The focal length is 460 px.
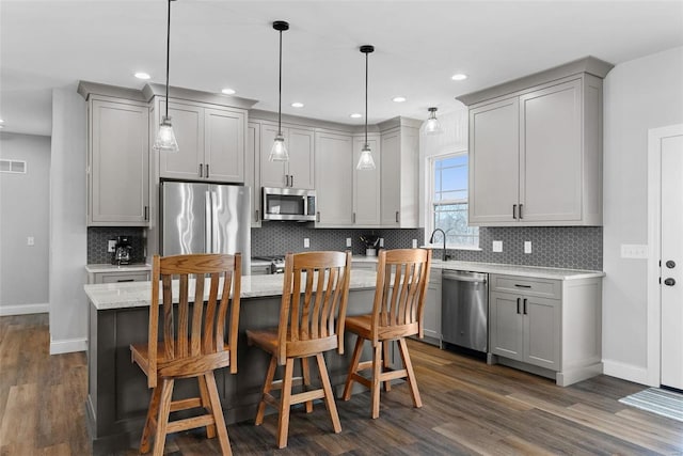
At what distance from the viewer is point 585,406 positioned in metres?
3.19

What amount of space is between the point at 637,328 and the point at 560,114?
1854mm

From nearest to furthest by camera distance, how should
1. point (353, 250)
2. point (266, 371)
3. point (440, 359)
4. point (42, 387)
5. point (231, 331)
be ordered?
1. point (231, 331)
2. point (266, 371)
3. point (42, 387)
4. point (440, 359)
5. point (353, 250)

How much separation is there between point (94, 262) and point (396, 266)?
3511 millimetres

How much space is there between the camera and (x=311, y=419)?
2951 millimetres

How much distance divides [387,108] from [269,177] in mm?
1596

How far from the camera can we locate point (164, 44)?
343cm

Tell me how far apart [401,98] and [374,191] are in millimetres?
1480

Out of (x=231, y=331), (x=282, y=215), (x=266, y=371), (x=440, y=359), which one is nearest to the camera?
(x=231, y=331)

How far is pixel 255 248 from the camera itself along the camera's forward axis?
18.6ft

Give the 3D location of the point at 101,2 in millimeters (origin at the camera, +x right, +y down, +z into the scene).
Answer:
(-1479, -1390, 2820)

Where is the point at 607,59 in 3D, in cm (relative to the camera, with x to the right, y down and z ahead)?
(215, -136, 369)

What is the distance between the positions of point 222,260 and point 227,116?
9.76 ft

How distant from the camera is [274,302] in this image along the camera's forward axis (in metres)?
3.05

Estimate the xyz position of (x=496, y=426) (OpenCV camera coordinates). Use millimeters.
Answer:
(970, 1240, 2854)

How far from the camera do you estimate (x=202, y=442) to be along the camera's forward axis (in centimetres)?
263

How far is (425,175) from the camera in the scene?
5.78 m

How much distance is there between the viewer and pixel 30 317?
21.0 feet

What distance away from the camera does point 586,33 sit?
322cm

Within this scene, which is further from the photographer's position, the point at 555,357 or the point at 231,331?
the point at 555,357

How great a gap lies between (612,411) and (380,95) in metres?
3.42

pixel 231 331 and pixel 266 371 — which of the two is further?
pixel 266 371

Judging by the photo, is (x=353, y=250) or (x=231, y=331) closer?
(x=231, y=331)
